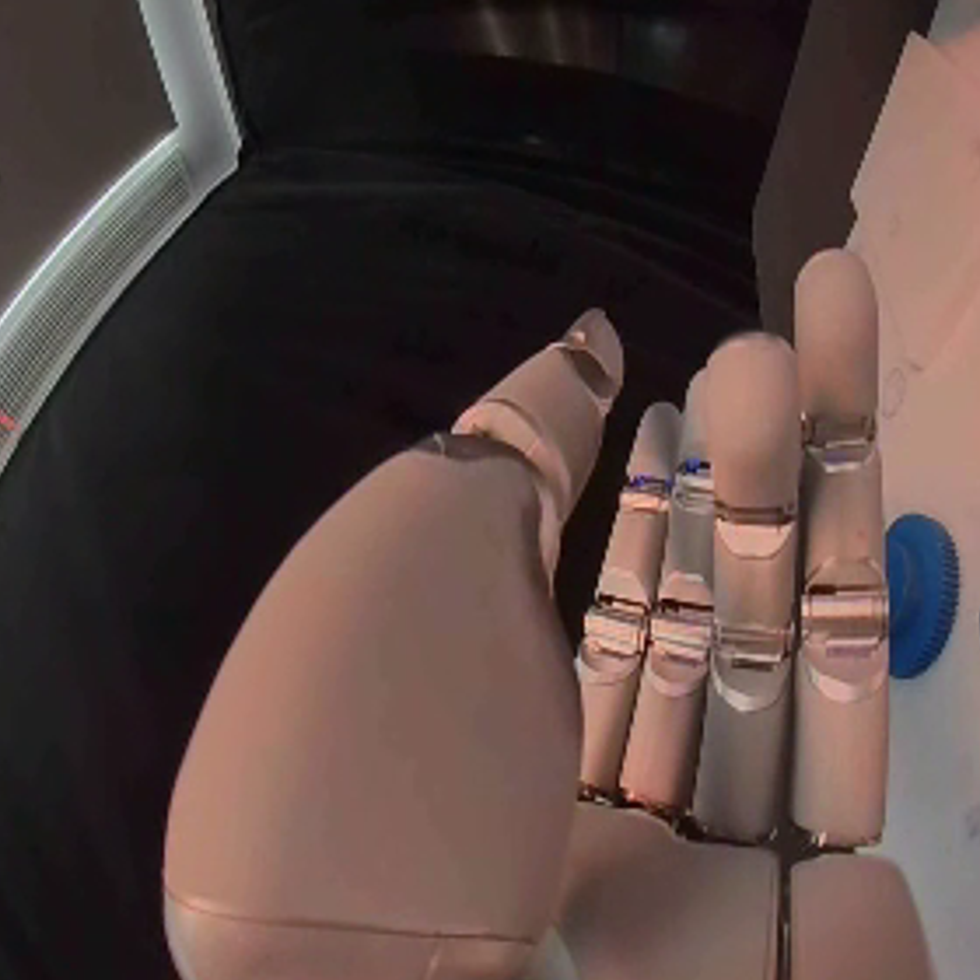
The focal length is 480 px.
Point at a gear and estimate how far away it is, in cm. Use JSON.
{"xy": [918, 600], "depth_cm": 15.9}
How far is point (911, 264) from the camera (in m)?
0.199
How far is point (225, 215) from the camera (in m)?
1.206
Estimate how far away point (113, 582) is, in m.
0.761
